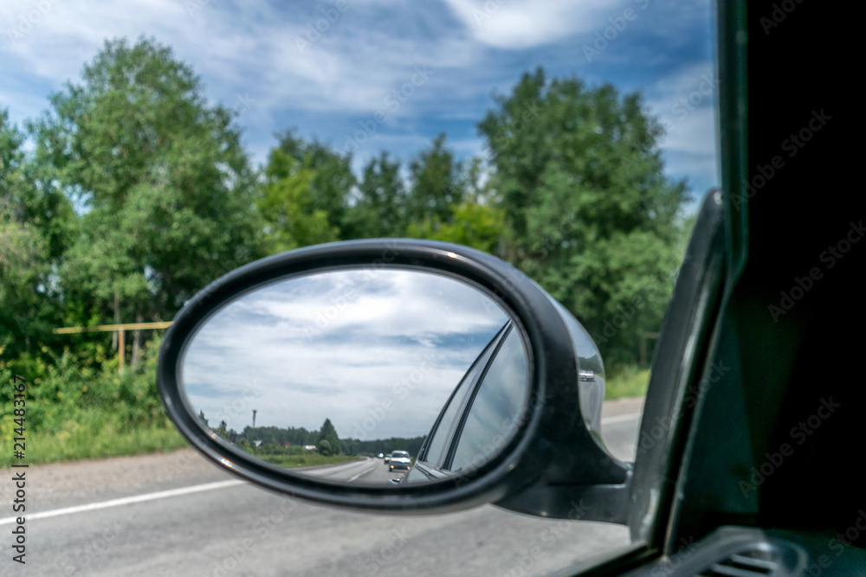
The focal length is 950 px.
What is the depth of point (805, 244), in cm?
46.5
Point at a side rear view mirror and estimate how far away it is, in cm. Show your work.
Pixel: (393, 381)
Edge pixels: (164, 347), (597, 413)
Span in pixels = sqrt((597 - 164)**2 + (413 - 347)**2) = 438 px
True span ~ 21.5 cm
Distance from the camera = focal length * true span / span in pixels = 950 * 21.5 / 438 = 46.6 cm
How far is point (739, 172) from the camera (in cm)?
44.5
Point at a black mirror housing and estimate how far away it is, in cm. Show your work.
Pixel: (500, 477)
Edge pixels: (168, 332), (629, 467)
Span in pixels = sqrt((629 - 168)**2 + (467 - 332)**2) = 480 px
True span ~ 22.1 cm
Distance from the camera = focal length * true span / span in pixels = 950 * 22.1 / 480 = 43.7 cm
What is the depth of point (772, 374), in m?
0.488
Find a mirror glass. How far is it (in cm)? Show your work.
Pixel: (352, 369)
Edge pixels: (181, 380), (526, 359)
Span in pixels = sqrt((526 - 181)**2 + (380 - 359)**2) = 346 px
True span ~ 17.5 cm
Distance from the camera = focal length * true span / span in pixels = 950 * 17.5 / 346 = 48.0 cm
